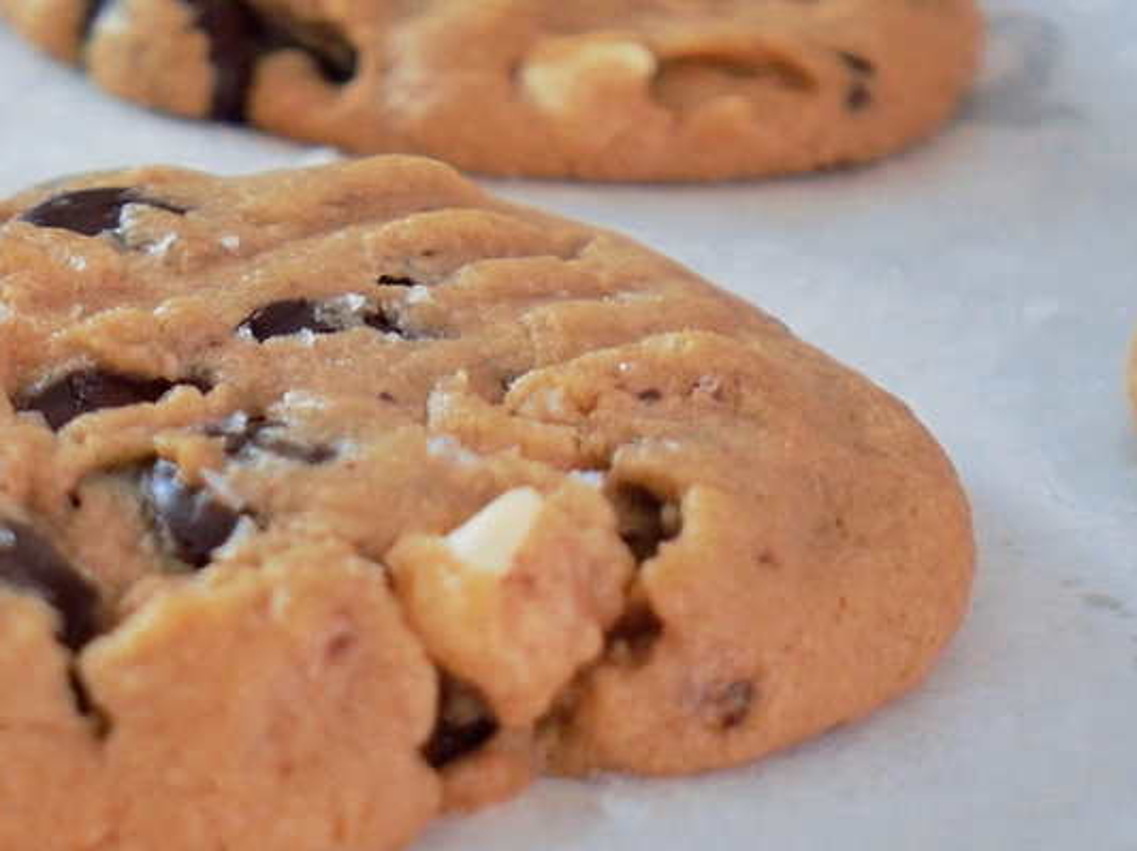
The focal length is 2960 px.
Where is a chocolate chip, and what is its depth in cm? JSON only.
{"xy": [94, 393], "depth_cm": 16.6}
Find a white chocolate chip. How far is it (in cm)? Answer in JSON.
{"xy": [583, 69], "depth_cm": 22.4}
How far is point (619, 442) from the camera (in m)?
0.166
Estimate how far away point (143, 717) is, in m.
0.148
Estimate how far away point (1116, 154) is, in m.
0.235
